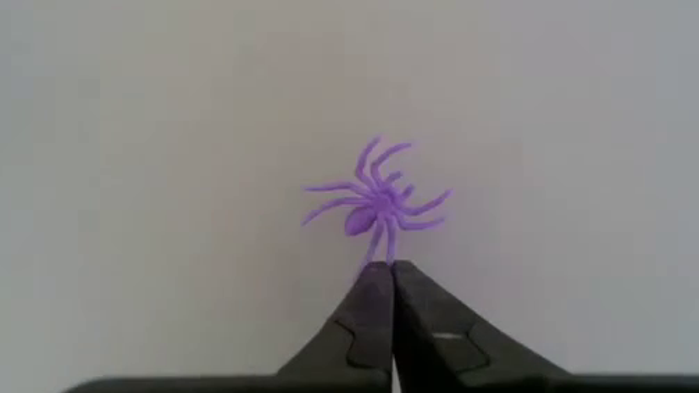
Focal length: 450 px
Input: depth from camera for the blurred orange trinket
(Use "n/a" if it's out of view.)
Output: n/a
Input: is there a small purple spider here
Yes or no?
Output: yes
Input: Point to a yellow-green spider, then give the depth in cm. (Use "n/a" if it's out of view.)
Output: n/a
